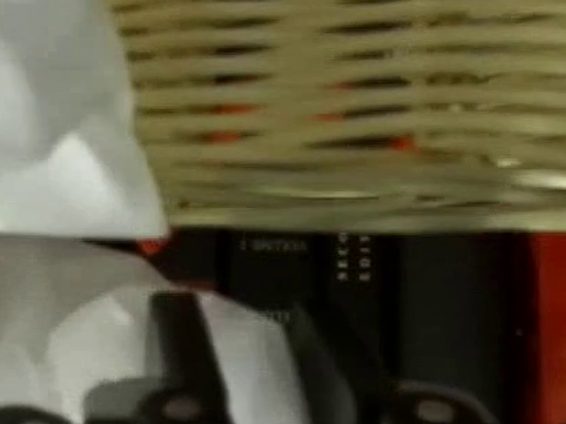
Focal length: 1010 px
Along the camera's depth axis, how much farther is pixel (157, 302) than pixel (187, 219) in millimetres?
Roughly 22 mm.
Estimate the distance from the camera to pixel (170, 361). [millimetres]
Roughly 144 mm.
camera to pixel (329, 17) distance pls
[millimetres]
Roughly 150 mm.
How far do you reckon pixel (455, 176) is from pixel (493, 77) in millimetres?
Roughly 17 mm.
